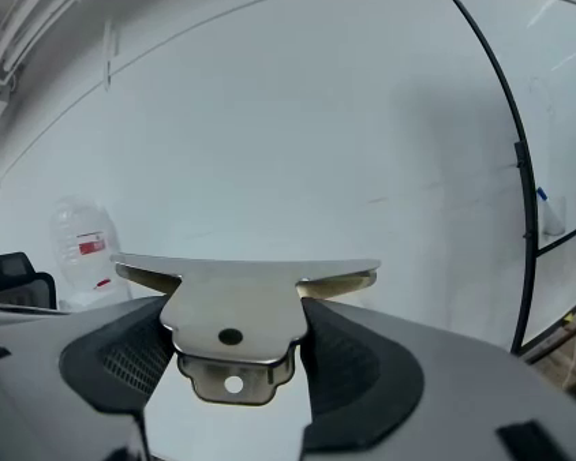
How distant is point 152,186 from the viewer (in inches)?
32.96

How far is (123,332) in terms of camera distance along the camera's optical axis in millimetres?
49

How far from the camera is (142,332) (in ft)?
0.191

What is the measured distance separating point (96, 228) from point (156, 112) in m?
0.705

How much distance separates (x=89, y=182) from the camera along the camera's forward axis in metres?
0.858

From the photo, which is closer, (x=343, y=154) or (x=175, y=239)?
(x=343, y=154)

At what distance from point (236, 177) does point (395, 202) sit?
637 millimetres

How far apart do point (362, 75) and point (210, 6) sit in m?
0.924

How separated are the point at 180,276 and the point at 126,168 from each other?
112.6 cm

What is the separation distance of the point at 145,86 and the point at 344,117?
1043 mm

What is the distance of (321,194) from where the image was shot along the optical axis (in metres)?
0.800

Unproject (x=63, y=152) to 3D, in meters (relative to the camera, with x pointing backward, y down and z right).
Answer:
(-0.845, -0.510, -1.569)

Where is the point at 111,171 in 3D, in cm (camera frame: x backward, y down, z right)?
(-84.1, -30.7, -96.9)

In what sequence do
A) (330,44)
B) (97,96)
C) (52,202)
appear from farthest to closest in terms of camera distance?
(52,202)
(97,96)
(330,44)

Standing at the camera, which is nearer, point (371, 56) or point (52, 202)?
point (371, 56)

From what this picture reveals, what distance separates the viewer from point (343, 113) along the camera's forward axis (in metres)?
0.755

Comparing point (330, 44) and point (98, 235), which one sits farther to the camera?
point (98, 235)

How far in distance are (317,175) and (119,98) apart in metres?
1.199

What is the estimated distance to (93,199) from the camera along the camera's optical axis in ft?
2.821

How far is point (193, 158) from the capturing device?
2.655 feet

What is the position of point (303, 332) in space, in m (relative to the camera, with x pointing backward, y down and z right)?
(-0.076, 0.038, 0.007)

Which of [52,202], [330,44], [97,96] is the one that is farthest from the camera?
[52,202]

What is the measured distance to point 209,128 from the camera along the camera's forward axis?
2.583 feet
